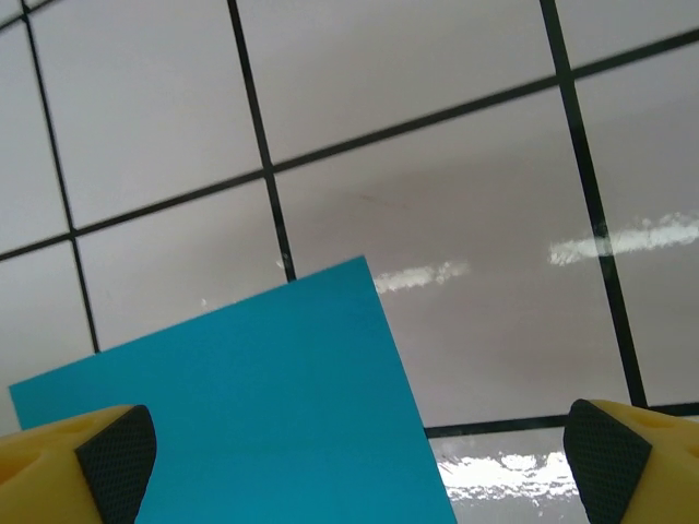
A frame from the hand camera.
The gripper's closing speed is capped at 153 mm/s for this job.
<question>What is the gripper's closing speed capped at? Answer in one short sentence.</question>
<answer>The closing speed is capped at 153 mm/s.</answer>
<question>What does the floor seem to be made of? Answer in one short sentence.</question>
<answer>It seems to be made of glossy ceramic tiles.</answer>
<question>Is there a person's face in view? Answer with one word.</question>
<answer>No</answer>
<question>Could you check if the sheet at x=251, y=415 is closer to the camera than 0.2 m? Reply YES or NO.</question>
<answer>YES</answer>
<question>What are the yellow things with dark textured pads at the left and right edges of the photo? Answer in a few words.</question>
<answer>The gripper's fingers</answer>
